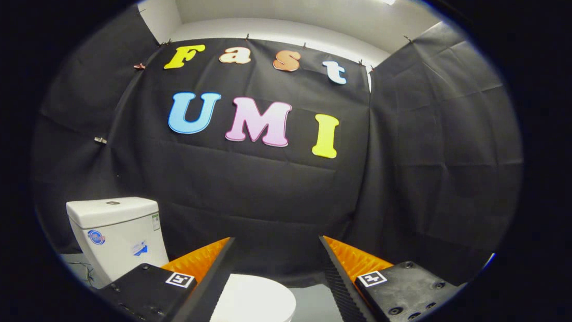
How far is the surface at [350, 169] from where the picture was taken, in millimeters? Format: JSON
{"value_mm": 1053}
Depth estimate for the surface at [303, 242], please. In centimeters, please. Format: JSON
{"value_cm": 93.3}
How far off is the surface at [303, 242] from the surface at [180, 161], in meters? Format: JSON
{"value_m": 0.922}
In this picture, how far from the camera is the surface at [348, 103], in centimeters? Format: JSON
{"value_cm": 112.9}
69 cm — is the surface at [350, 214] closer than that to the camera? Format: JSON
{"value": false}
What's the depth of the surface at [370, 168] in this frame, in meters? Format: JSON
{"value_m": 1.034}
